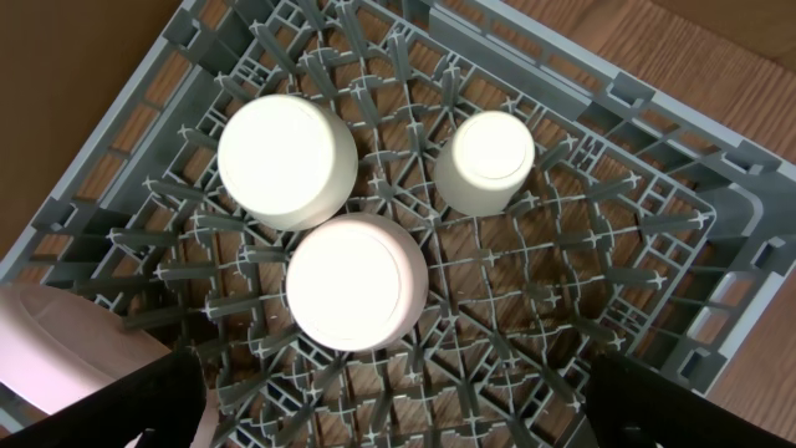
In this image, the small white cup seen at (289,159) sits on the gripper's left.
